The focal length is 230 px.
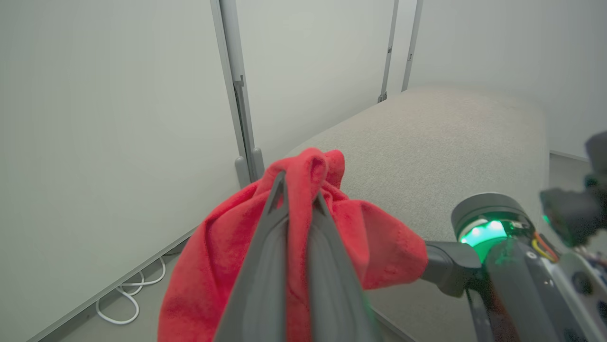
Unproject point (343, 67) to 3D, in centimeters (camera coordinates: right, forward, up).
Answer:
(18.8, 110.0, 45.9)

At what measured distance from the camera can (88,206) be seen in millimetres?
506

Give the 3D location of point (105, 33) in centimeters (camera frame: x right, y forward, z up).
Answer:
(-39.5, 43.6, 26.0)

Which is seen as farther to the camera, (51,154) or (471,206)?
(51,154)

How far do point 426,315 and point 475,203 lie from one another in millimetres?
346

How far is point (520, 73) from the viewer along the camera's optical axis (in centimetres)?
99.7

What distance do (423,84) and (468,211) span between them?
4.702 ft

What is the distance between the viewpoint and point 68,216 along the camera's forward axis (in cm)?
47.8

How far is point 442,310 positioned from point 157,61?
2.465 ft

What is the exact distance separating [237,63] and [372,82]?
3.046 feet

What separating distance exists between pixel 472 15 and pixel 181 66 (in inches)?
50.08

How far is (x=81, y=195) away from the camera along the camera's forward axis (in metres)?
0.49

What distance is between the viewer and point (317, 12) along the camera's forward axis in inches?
33.49

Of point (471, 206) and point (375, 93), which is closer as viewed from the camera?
point (471, 206)

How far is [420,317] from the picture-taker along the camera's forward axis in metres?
0.39

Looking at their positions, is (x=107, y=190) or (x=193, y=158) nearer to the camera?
(x=107, y=190)

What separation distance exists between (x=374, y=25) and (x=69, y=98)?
1.24 meters

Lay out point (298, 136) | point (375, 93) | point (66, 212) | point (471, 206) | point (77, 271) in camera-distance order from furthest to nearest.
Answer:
point (375, 93), point (298, 136), point (77, 271), point (66, 212), point (471, 206)

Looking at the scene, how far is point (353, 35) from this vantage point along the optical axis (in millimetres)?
1064

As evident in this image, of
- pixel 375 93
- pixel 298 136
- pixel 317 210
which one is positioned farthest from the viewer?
pixel 375 93

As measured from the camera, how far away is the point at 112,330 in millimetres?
566

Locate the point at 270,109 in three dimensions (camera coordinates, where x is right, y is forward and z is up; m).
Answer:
(-0.125, 0.853, 0.201)

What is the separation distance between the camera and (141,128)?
21.42 inches
